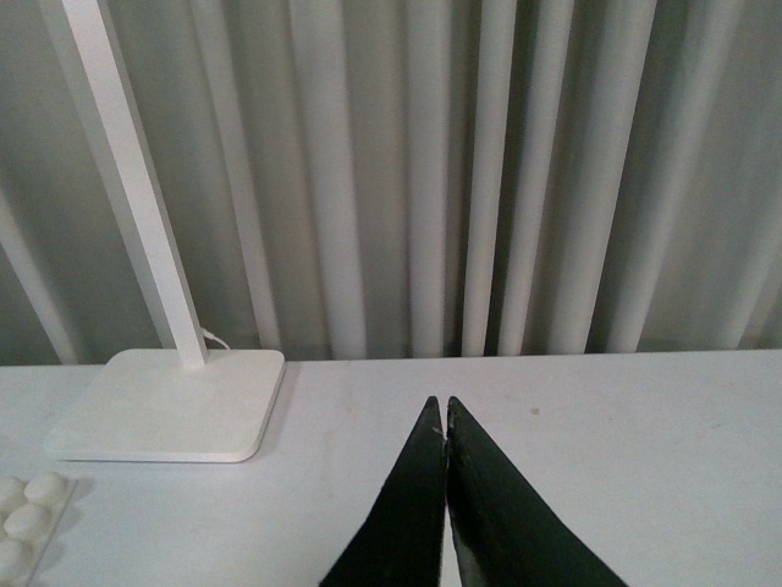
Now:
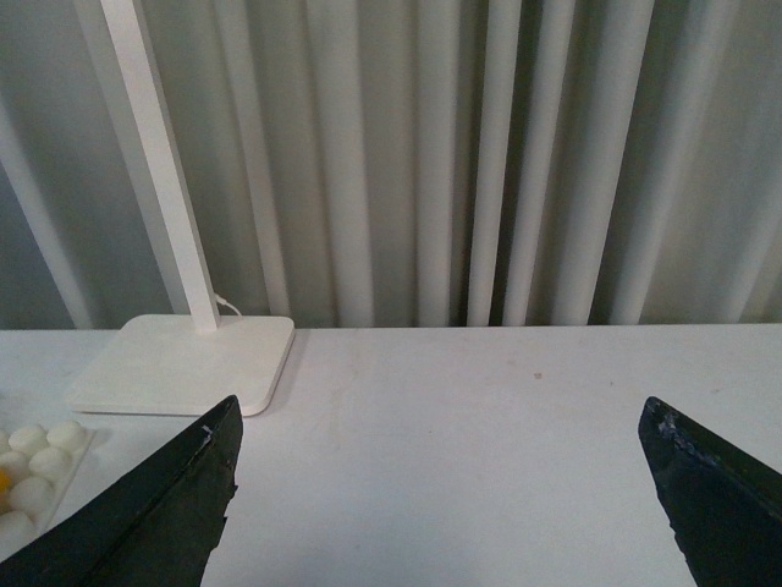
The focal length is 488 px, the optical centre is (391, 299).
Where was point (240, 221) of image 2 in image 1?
[226, 250]
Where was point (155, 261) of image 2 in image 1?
[140, 290]
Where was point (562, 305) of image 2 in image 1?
[560, 329]
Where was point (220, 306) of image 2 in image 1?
[207, 340]
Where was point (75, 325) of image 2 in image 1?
[58, 357]
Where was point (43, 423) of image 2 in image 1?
[21, 475]
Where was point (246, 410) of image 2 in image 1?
[234, 455]
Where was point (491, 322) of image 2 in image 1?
[487, 347]
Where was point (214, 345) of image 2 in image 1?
[201, 382]
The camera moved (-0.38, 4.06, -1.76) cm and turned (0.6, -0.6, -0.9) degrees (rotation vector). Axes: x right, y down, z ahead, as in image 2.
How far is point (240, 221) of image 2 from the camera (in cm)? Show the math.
Match in image 1: (226, 250)
Lens distortion: small
Corrected for the turn = (226, 250) rotated by (-0.6, 0.6, 0.9) degrees = (233, 253)
Shift in y = 253 - 221 = 32 px
Pixels from centre = 253 - 299 = -46 px
Depth = (focal length * move down - pixels from centre * move ahead) / shift = (488 * 4.06 - (-46) * (-1.76)) / 32 = (1981.28 - 80.96) / 32 = 1900.32 / 32 = 59.4 cm
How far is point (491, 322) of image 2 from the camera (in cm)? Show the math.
Match in image 1: (487, 347)
Lens distortion: small
Corrected for the turn = (487, 347) rotated by (-0.6, 0.6, 0.9) degrees = (492, 354)
Shift in y = 354 - 322 = 32 px
Pixels from centre = 354 - 299 = 55 px
Depth = (focal length * move down - pixels from centre * move ahead) / shift = (488 * 4.06 - 55 * (-1.76)) / 32 = (1981.28 - (-96.8)) / 32 = 2078.08 / 32 = 64.9 cm
